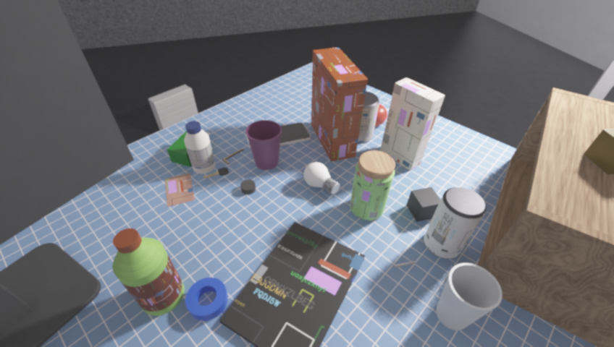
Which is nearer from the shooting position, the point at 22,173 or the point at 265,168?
the point at 22,173

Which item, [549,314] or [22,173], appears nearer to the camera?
[22,173]

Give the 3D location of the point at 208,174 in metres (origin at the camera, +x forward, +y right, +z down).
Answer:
(0.712, -0.220, 0.002)

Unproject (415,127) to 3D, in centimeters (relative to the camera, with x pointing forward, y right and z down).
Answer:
(66.6, 22.7, -9.6)

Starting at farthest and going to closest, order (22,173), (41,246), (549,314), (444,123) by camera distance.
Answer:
(444,123) → (41,246) → (549,314) → (22,173)

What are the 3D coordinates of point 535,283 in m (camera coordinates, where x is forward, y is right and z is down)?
(0.460, 0.331, 0.160)

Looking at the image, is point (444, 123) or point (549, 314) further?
point (444, 123)

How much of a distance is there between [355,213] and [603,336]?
0.396 m

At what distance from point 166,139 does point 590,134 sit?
86.5 centimetres

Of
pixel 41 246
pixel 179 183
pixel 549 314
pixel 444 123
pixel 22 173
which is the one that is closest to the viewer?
pixel 22 173

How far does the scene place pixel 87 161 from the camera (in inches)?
19.33

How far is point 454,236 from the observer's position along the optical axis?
1.693 feet

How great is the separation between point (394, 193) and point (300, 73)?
587 millimetres

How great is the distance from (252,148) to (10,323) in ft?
1.541

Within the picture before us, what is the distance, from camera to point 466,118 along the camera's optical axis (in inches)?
91.45

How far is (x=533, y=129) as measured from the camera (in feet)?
2.251

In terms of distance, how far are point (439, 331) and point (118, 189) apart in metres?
0.662

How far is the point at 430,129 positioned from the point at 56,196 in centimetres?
67.5

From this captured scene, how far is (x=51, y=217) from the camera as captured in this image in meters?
0.620

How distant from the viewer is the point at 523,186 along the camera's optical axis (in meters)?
0.681

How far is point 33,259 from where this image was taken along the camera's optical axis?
21.31 inches

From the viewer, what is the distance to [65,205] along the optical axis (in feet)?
2.105

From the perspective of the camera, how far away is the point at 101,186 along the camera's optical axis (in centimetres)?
68.2
